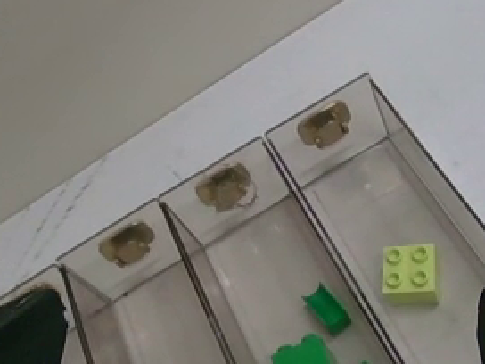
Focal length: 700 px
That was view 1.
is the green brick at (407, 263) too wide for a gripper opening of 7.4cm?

No

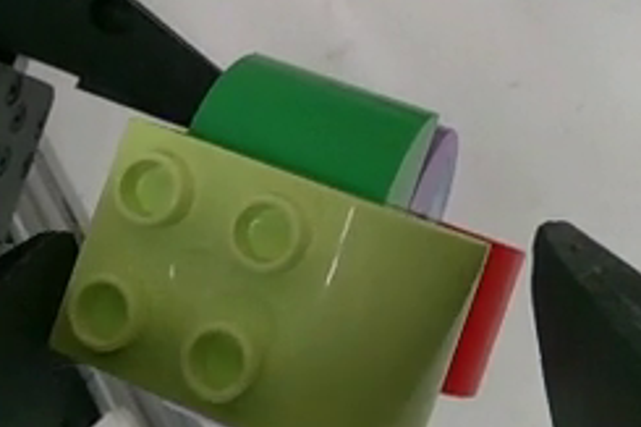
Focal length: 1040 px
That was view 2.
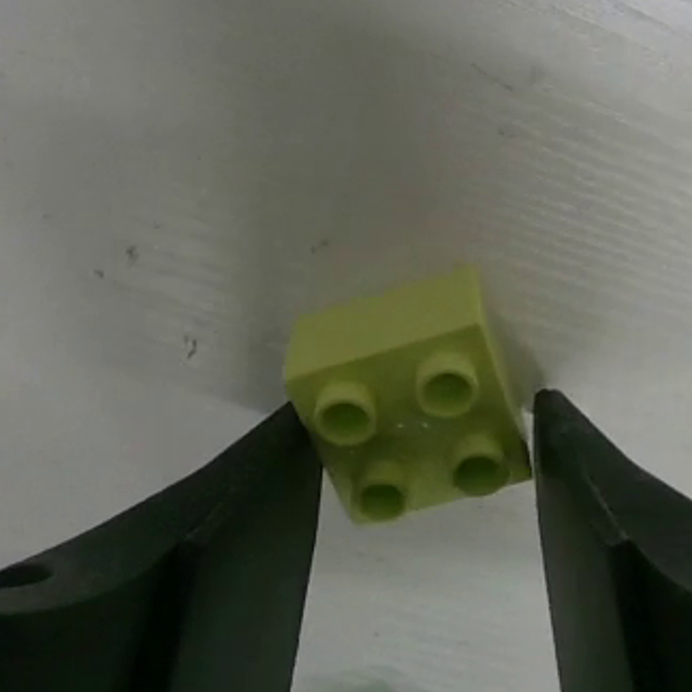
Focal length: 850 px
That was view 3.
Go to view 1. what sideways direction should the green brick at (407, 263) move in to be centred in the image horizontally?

Left

